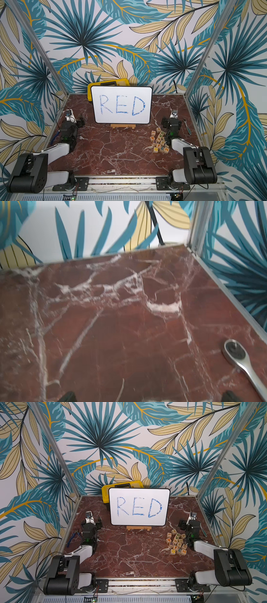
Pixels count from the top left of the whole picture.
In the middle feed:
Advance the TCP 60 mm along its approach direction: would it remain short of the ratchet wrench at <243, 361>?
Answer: yes
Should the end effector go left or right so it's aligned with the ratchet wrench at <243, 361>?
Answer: right
